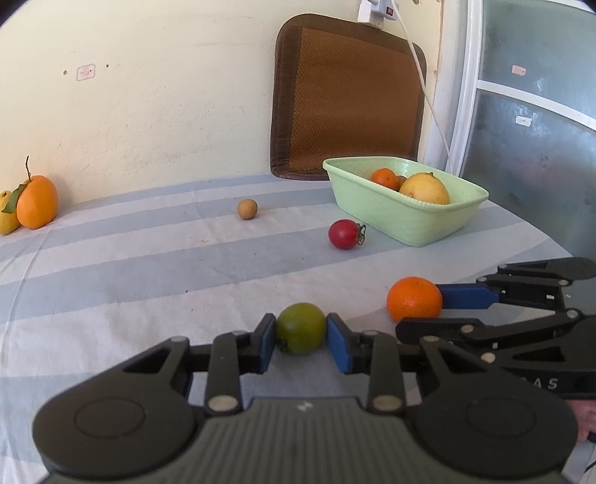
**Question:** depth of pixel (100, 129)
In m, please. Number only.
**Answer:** 0.323

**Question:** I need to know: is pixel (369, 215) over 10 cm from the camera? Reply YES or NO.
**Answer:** YES

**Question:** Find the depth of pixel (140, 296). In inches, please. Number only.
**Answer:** 7.2

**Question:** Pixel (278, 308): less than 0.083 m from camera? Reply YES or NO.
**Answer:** NO

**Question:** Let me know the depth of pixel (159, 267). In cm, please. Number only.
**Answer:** 21.5

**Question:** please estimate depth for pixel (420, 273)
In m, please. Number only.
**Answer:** 0.234

